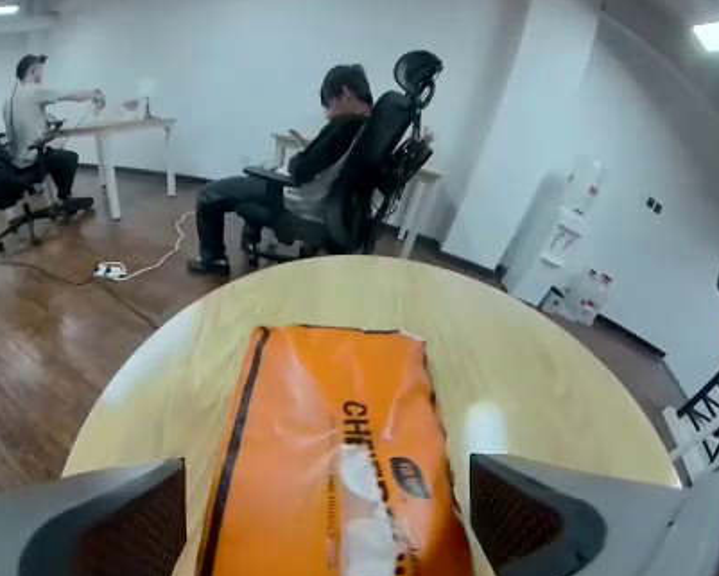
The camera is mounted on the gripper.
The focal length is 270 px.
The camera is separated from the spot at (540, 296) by 2.46 meters.
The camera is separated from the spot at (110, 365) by 0.83 meters.
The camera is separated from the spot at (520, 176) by 2.23 meters.
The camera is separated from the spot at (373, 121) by 0.94 meters.
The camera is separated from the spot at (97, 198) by 2.18 meters.
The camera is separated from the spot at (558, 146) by 2.01 meters.
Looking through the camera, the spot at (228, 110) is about 2.52 meters away.
